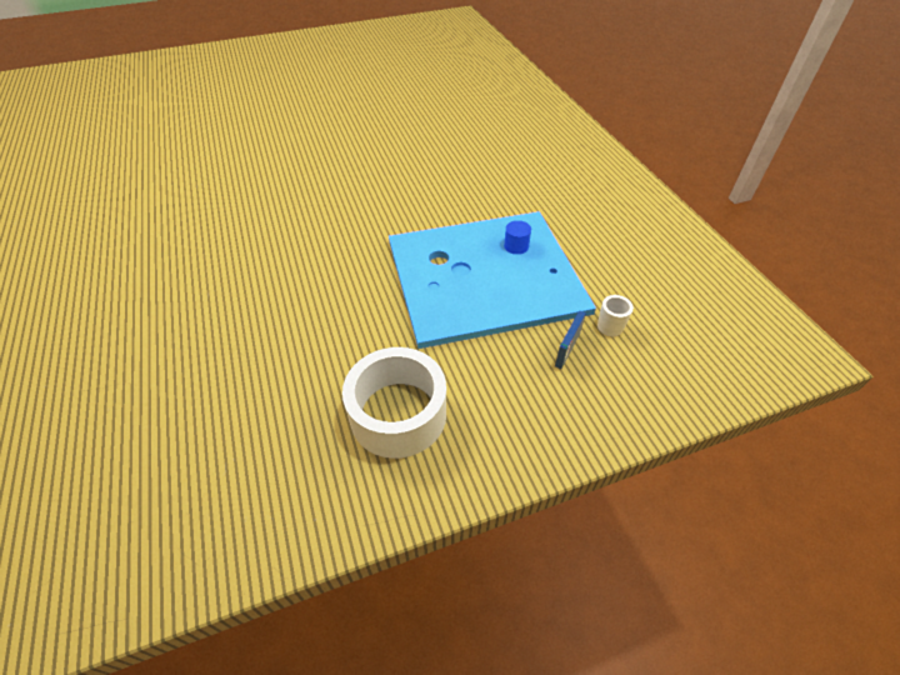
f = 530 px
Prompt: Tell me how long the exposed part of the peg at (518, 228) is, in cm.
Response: 2.9

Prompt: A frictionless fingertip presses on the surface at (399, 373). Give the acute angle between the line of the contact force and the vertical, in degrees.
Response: 90

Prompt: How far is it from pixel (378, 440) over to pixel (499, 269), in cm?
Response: 28.2

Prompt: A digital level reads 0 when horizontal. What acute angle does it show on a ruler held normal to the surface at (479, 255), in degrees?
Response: 90

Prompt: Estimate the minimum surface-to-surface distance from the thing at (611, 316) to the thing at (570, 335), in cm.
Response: 2.2

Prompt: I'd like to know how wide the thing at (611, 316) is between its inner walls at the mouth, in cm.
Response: 2.6

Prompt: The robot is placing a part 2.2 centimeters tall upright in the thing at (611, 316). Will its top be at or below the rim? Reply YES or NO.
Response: YES

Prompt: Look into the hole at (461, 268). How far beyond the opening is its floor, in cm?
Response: 0.6

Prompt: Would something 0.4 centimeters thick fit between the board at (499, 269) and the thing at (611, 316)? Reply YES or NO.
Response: YES

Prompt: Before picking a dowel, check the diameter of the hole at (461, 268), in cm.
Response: 2.5

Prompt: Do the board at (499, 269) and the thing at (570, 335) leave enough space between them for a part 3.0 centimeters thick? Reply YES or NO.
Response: NO

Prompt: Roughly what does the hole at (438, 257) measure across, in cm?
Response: 2.7

